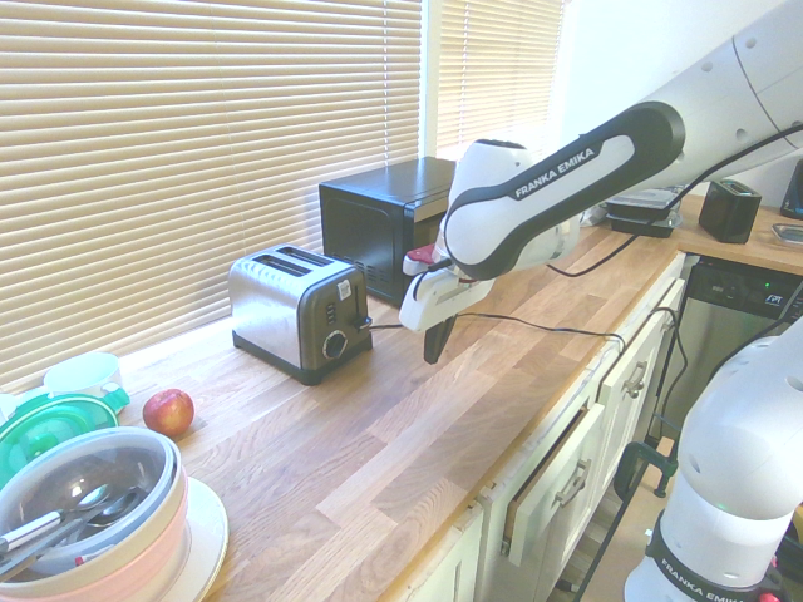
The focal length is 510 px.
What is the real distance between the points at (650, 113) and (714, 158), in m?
0.07
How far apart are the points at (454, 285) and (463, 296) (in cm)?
4.7
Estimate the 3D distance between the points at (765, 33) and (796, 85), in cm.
4.9
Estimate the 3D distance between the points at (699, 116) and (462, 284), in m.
0.35
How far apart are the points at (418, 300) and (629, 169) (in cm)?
30.3
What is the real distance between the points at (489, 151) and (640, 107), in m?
0.20
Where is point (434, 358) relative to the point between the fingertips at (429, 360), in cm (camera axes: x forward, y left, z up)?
-1.8, -0.7, 0.6
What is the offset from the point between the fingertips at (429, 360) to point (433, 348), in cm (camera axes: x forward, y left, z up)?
-3.0, -0.4, 2.3
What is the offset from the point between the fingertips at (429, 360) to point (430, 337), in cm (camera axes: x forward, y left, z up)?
-3.5, 0.0, 3.8
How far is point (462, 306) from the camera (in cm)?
75.2
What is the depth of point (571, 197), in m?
0.47
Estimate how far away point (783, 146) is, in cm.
42.2
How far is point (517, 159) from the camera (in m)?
0.61
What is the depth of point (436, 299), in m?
0.67
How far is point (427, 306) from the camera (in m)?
0.66
